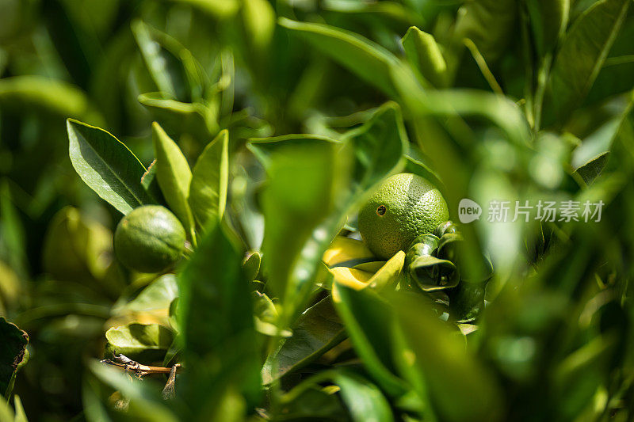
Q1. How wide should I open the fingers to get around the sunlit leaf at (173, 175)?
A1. 18 mm

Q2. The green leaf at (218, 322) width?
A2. 29 mm

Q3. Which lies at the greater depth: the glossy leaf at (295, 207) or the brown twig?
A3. The brown twig

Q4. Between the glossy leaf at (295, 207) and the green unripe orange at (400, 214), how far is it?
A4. 106 mm

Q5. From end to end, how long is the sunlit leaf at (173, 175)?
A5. 60 mm

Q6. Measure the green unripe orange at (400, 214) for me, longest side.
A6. 45 mm

